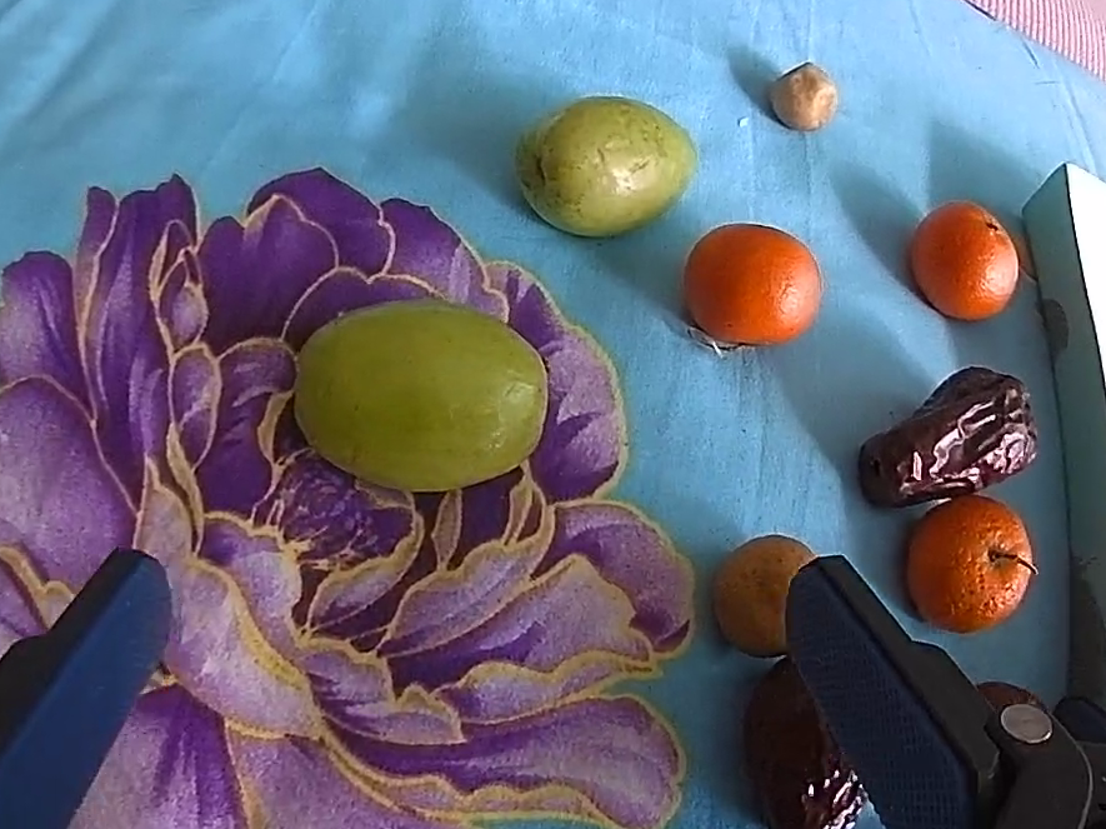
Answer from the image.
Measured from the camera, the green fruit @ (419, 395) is 5.7 in away.
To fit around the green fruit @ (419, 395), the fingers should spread 2.0 in.
